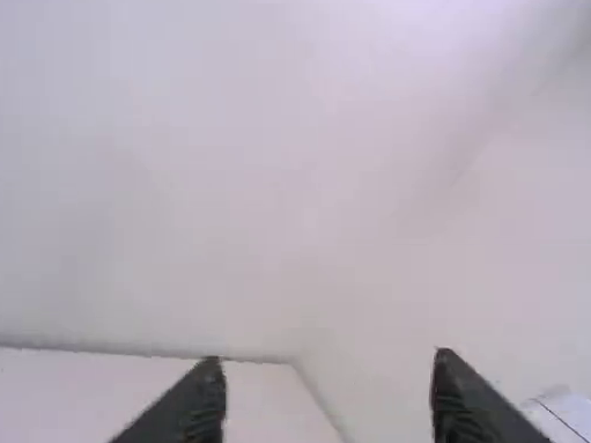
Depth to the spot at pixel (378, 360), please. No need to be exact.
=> 40 inches, roughly.
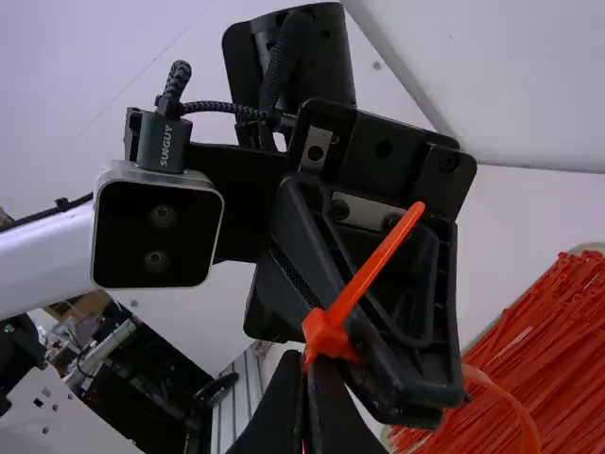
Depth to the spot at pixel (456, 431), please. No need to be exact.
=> 16 inches, roughly.
